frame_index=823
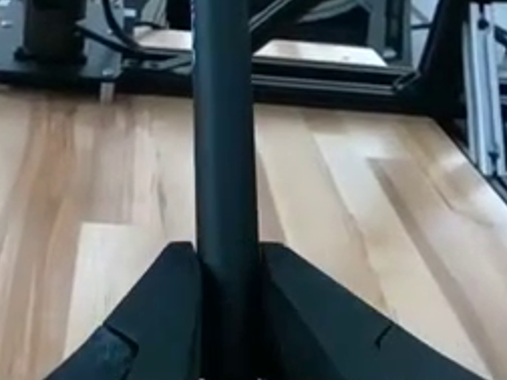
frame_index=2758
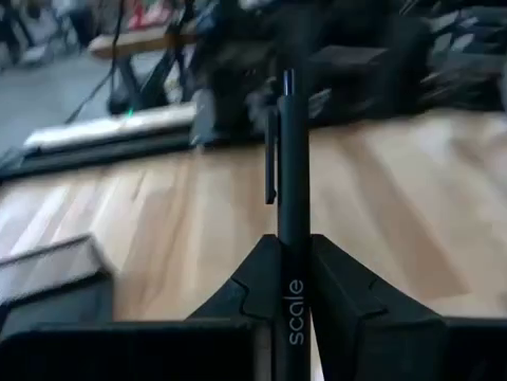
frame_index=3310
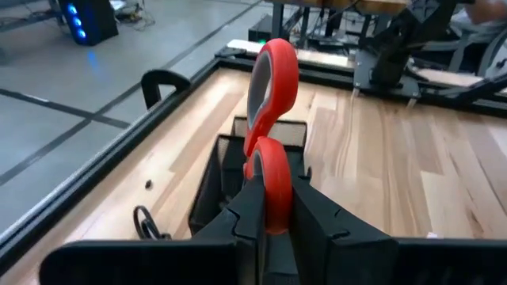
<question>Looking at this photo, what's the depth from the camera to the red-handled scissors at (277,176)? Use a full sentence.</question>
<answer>The distance from the camera to the red-handled scissors at (277,176) is 9.5 centimetres.</answer>
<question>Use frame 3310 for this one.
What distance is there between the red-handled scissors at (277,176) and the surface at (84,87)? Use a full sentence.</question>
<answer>distance from the red-handled scissors at (277,176) to the surface at (84,87) is roughly 258.9 centimetres</answer>
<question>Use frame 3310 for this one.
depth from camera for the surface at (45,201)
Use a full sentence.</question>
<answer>The surface at (45,201) sits 29.0 centimetres from the camera.</answer>
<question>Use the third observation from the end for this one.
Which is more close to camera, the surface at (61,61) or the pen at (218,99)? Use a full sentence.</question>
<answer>Measured from the camera, the closer of the surface at (61,61) and the pen at (218,99) is the pen at (218,99).</answer>
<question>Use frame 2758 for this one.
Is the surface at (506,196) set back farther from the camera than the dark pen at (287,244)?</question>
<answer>Yep</answer>
